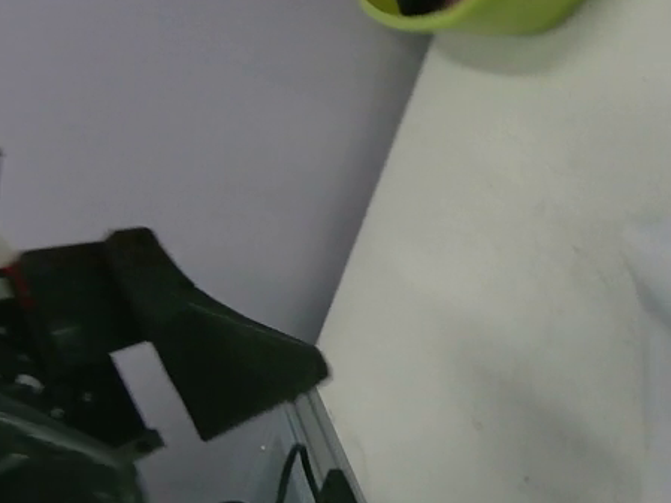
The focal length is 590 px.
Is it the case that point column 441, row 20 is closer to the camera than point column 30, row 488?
No.
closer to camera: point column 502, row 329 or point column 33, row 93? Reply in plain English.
Point column 502, row 329, by the look of it.
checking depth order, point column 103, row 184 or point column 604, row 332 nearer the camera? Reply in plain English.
Point column 604, row 332 is closer.
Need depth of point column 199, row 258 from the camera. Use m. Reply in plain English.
Its depth is about 0.656 m.
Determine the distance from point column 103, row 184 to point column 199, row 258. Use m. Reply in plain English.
Approximately 0.125 m.
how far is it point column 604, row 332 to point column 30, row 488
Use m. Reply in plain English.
My estimate is 0.246 m.
